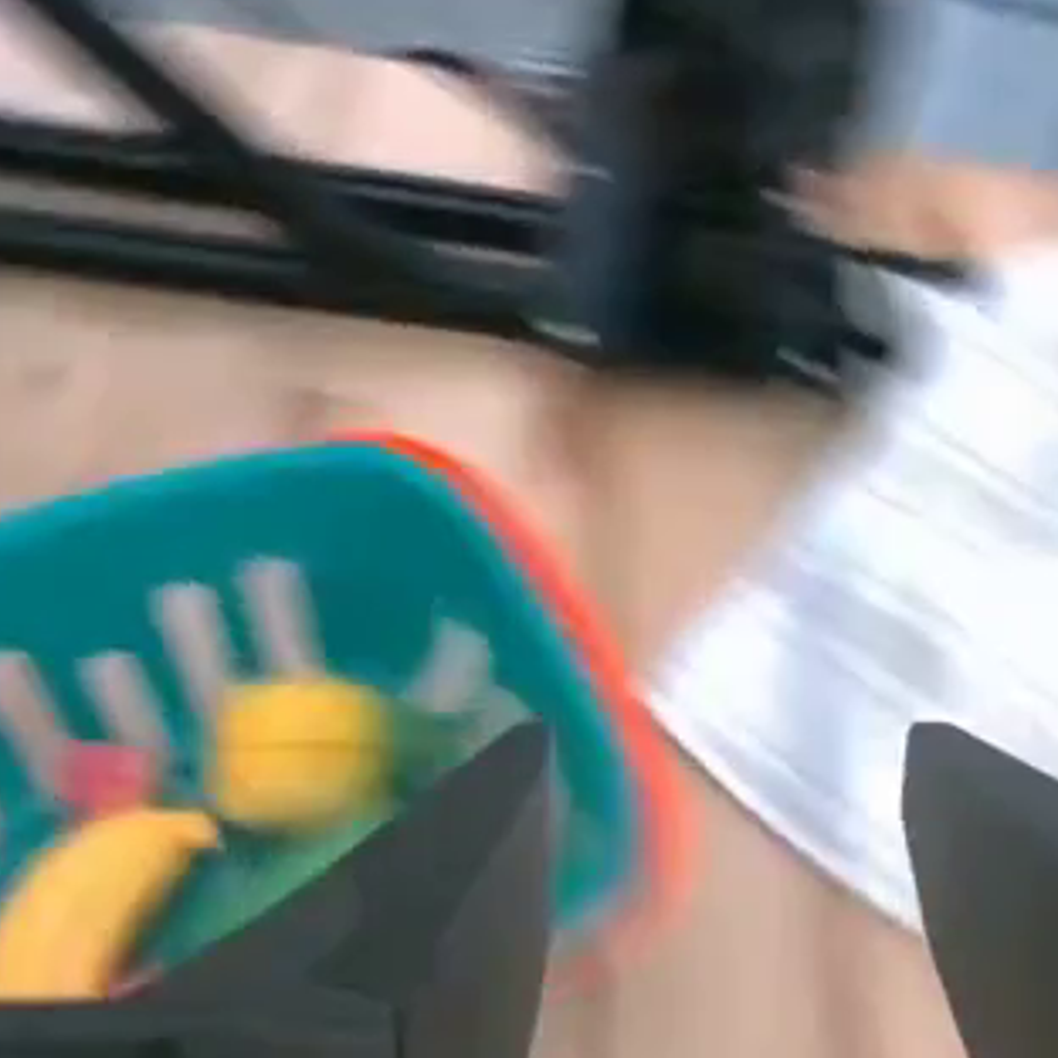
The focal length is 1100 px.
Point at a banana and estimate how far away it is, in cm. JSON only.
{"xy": [96, 883], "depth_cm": 29.9}
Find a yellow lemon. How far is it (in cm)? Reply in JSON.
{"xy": [300, 730], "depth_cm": 32.8}
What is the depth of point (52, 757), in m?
0.332
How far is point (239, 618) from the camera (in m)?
0.344
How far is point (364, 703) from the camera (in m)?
0.339
